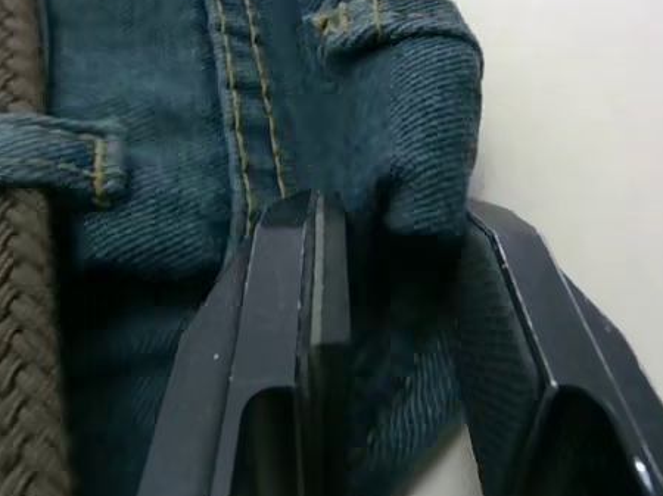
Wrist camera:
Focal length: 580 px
[request] what depth is pixel (x=156, y=169) at
I need it in m. Number only.
[reply] 0.09
[request] Pixel (x=65, y=256) — depth? I need it in m. Number only.
[reply] 0.08
[request] What's the depth of pixel (x=95, y=161) in this frame? I need it in m. Number only.
[reply] 0.09
[request] 0.05 m — is pixel (x=423, y=490) closer than that to the camera? Reply YES or NO.
[reply] NO.
[request] how far away is pixel (x=461, y=401) from the camera in this shot
I need it in m. Number only.
[reply] 0.09
[request] depth check: pixel (x=321, y=317) vs pixel (x=105, y=68), which is farther
[reply] pixel (x=105, y=68)
[request] Between pixel (x=105, y=68) and pixel (x=461, y=401), how far is it? I need it in m. Number only.
[reply] 0.08
[request] So how far is pixel (x=156, y=169) from pixel (x=321, y=317)? I need it in m. Number only.
[reply] 0.04
